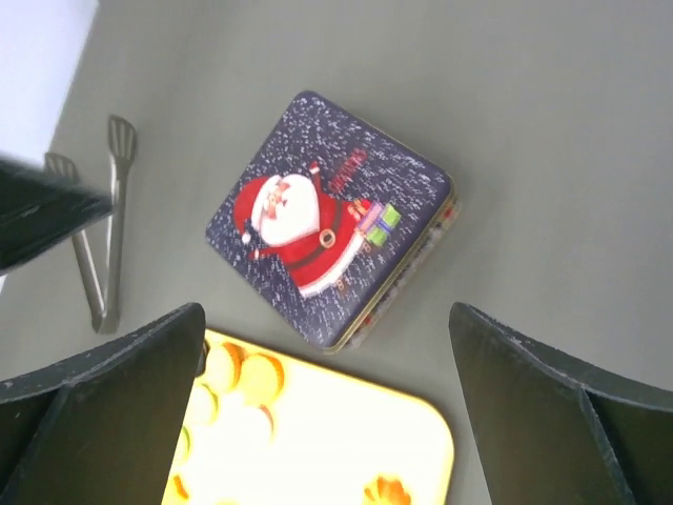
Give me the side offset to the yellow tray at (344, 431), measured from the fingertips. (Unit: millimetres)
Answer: Right 11mm.
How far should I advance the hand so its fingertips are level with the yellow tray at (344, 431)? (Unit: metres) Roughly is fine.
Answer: Approximately 0.03m.
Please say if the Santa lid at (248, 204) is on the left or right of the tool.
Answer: Left.
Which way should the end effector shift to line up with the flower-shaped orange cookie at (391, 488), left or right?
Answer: Right.
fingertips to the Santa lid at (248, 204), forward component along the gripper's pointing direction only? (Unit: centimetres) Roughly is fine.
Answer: Approximately 19cm.
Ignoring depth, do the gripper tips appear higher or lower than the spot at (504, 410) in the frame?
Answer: Higher.
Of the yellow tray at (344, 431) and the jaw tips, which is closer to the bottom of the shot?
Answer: The yellow tray at (344, 431).
